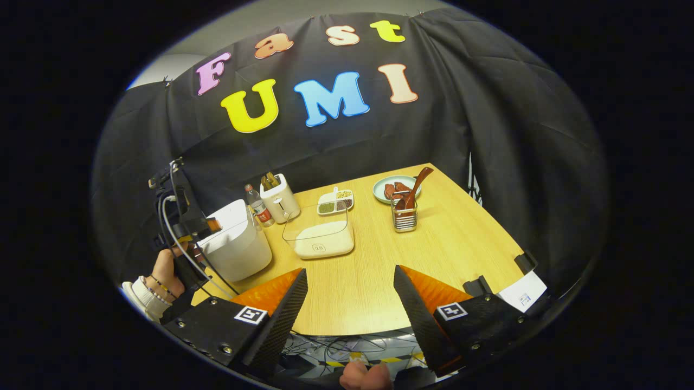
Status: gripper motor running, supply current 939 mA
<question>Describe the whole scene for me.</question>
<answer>A light wooden table stands in front of a black curtain decorated with large colourful letters. Several containers and a plate of brown pieces are set out on it. Two black and orange gripper jaws reach in from the bottom, and a hand is visible at the left.</answer>
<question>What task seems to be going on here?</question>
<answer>Possibly handling food or tableware with grippers</answer>
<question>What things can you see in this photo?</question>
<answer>There is a table with a white bin, a bottle, a white holder, a divided dish, a clear-topped white container, a wire basket with a reddish-brown utensil and a plate of brown pieces, plus gripper jaws, a hand and colourful letters on a black curtain.</answer>
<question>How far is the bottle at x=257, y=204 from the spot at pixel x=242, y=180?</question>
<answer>~38.2 cm</answer>
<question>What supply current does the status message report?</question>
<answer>The reported supply current is 939 mA.</answer>
